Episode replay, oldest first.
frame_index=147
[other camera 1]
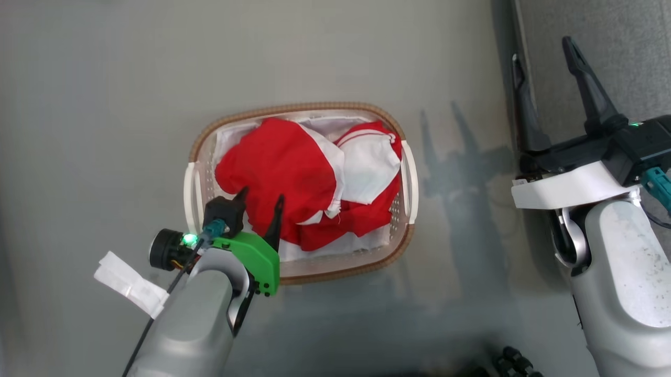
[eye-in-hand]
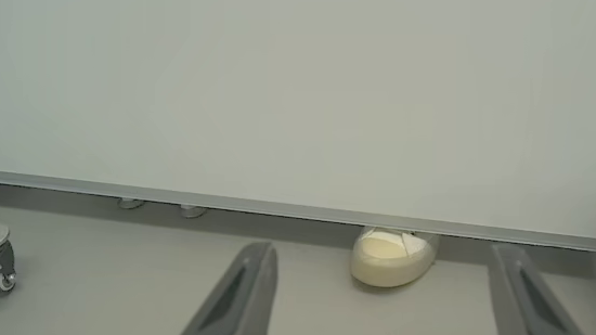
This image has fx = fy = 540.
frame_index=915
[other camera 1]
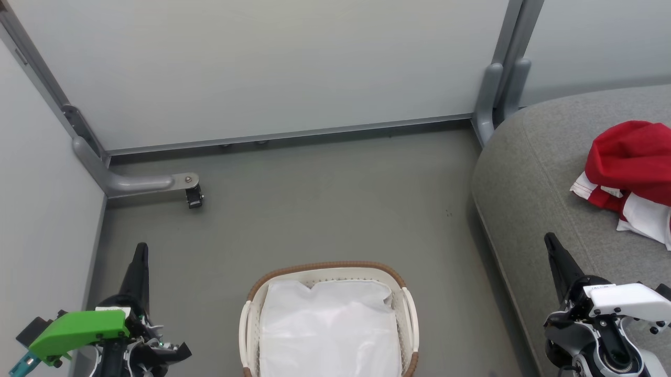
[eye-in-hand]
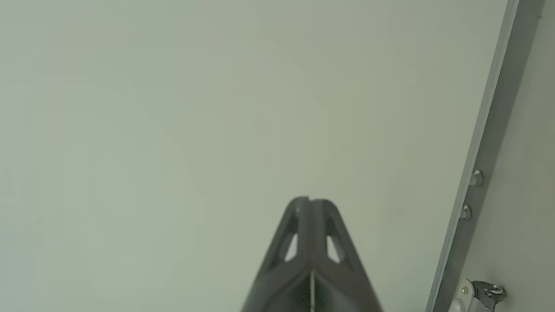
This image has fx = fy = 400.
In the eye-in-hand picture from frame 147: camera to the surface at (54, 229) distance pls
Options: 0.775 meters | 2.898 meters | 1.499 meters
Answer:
0.775 meters
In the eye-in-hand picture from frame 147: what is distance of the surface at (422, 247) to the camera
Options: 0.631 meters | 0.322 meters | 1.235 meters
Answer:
0.631 meters
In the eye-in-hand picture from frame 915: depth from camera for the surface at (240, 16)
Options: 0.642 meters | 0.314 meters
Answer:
0.642 meters
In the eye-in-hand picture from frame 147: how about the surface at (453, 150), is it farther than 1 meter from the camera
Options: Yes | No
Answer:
No
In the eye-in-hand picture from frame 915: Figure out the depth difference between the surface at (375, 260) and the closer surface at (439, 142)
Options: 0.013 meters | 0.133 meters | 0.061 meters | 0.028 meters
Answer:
0.133 meters
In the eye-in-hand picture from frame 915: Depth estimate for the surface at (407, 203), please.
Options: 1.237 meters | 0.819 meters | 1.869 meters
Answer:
0.819 meters
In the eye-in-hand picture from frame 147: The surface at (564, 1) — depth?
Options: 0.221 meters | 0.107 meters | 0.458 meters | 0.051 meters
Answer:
0.458 meters
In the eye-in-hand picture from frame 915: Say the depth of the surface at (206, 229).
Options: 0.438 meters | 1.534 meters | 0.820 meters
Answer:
0.820 meters
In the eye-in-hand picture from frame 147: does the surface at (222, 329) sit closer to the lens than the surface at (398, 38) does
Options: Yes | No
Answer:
Yes
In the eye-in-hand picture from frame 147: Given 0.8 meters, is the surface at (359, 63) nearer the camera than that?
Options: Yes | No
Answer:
Yes
